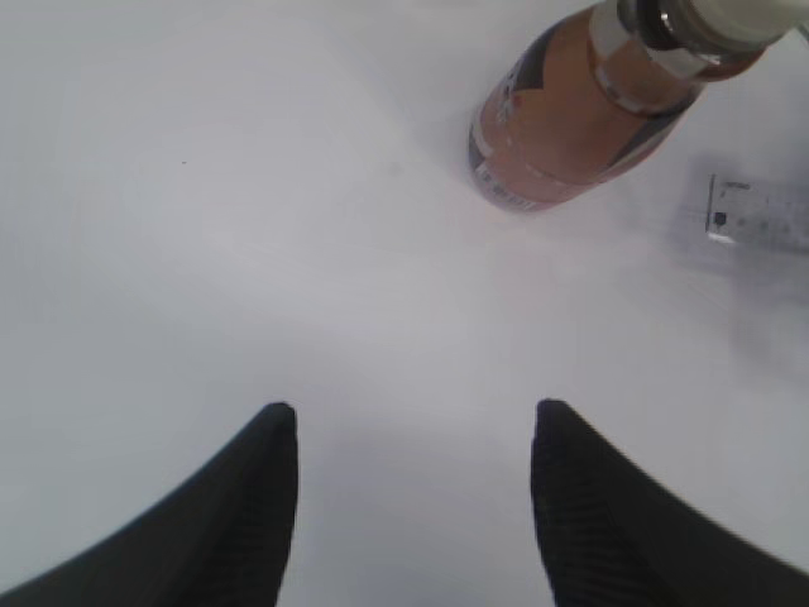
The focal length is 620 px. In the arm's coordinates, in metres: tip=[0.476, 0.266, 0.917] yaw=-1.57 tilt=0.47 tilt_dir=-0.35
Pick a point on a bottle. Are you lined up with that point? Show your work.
Bottle: pixel (604, 85)
Where the gripper would land: (351, 383)
Error right in the picture ≈ 0.062 m
Error up in the picture ≈ 0.092 m
Picture right, in the arm's axes = (cos(yaw), sin(yaw)) = (cos(-1.57), sin(-1.57)) = (0.001, -1.000)
Picture up, in the arm's axes = (-sin(yaw), cos(yaw)) = (1.000, 0.001)
Move = error right · picture right + error up · picture up = 0.062 · (0.001, -1.000) + 0.092 · (1.000, 0.001) = (0.092, -0.062) m
New position = tip + move = (0.476, 0.266) + (0.092, -0.062) = (0.568, 0.204) m
Length of the move = √(0.092² + (-0.062)²) = 0.111 m
Lined up (within 0.02 m)? 0.111 ≥ 0.02, so no
